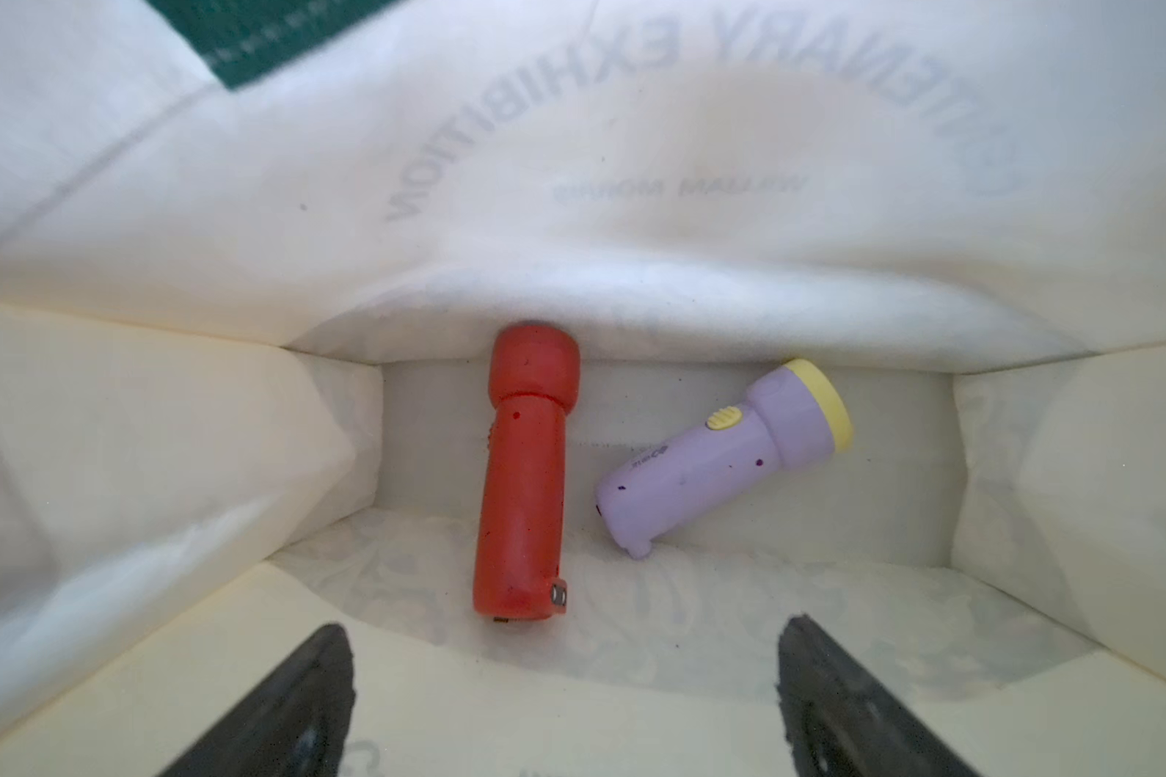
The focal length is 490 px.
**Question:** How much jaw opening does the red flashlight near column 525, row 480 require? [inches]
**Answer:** 1.4 in

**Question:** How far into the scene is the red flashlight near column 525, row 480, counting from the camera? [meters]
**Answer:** 0.214 m

